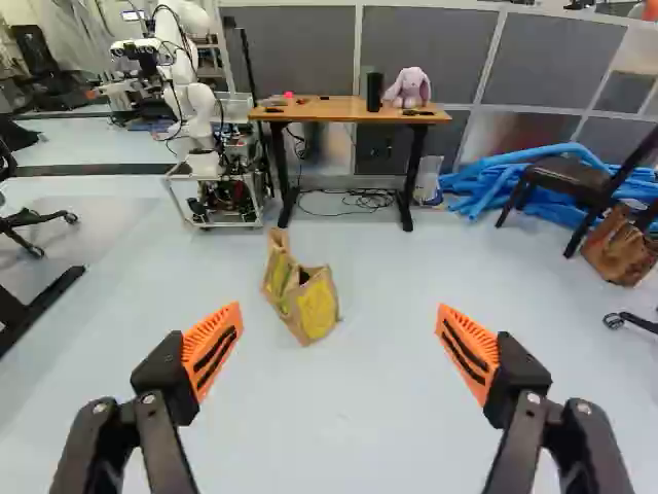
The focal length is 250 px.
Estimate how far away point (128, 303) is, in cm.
122.9
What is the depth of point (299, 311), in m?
0.940
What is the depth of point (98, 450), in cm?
8.5
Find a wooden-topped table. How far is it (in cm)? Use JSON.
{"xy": [339, 110], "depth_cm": 133.0}
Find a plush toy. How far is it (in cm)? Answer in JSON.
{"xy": [409, 87], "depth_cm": 131.0}
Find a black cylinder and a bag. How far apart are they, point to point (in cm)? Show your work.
Black cylinder: at (375, 92), depth ≈ 124.6 cm
Bag: at (314, 307), depth ≈ 97.0 cm
Difference in the image plane ≈ 107.9 cm
Depth difference = 124.6 - 97.0 = 27.6 cm
Straight-line distance = √(difference in the image plane² + depth difference²) = √(107.9² + 27.6²) = 111.4 cm
